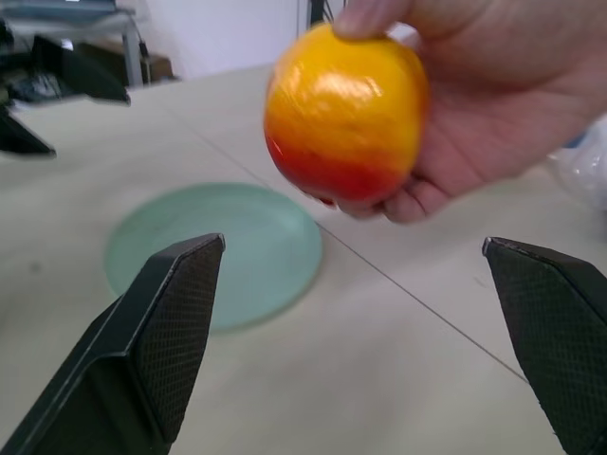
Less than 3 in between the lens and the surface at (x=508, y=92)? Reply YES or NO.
NO
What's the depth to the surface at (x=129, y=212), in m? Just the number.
0.401
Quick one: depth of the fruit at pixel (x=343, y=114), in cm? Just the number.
12.6
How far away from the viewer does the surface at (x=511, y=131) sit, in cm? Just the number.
16.7
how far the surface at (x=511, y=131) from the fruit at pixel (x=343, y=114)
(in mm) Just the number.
91
